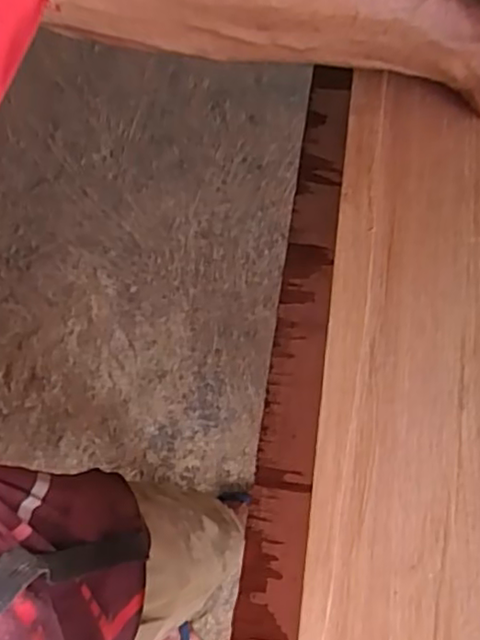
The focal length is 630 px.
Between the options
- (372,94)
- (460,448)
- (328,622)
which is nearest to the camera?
(328,622)

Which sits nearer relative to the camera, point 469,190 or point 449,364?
point 449,364

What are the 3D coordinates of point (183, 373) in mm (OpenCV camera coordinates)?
(-118, 123, 1350)

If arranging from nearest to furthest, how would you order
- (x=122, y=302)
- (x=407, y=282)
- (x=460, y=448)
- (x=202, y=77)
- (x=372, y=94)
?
1. (x=460, y=448)
2. (x=407, y=282)
3. (x=372, y=94)
4. (x=122, y=302)
5. (x=202, y=77)

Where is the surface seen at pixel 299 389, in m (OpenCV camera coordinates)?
(0.039, 0.047, 0.404)

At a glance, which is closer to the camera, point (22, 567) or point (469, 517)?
point (469, 517)

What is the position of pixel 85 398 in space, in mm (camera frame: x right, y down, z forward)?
(-325, 176, 1352)

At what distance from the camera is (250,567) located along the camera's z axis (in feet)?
1.195

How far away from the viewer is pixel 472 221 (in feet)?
1.277

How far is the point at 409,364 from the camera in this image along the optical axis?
35.1cm

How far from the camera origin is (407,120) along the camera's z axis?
0.423 m

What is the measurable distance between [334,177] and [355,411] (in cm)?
19.6

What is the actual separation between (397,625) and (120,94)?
1610 mm

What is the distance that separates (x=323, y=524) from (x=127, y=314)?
114.9 cm

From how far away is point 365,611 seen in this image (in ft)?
0.975

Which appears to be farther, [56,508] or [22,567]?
[56,508]

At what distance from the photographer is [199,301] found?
141.3 cm

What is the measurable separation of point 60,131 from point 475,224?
146.6 centimetres

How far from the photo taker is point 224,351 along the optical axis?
4.467 ft

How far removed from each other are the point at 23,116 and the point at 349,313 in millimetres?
1525

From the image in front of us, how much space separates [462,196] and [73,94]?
151.0cm

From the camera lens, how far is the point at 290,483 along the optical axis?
0.383 m

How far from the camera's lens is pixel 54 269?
58.59 inches
